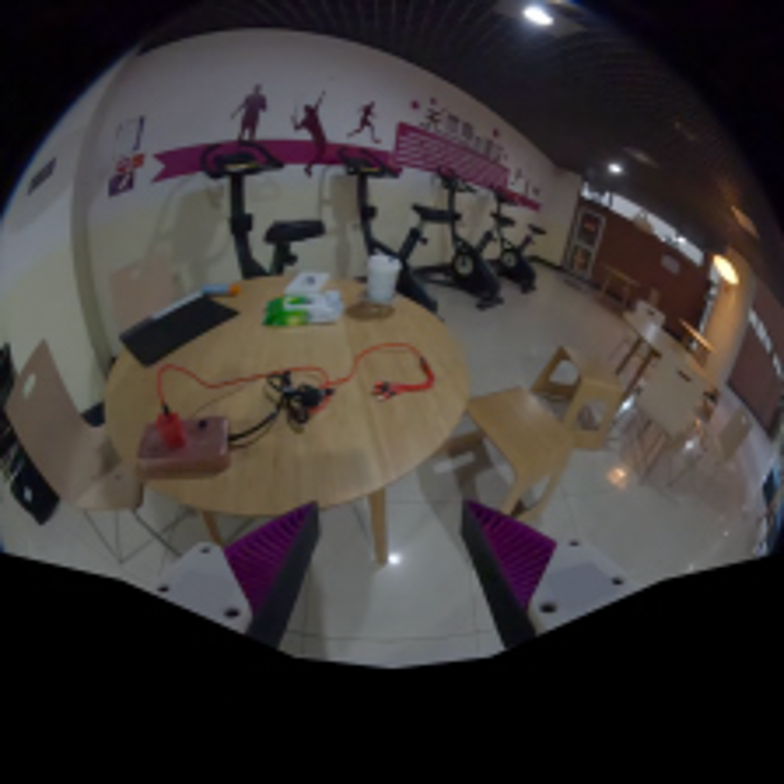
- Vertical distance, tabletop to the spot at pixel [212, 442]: 31 millimetres.
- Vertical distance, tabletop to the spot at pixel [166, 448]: 32 millimetres.
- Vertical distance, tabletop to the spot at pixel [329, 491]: 0 millimetres.
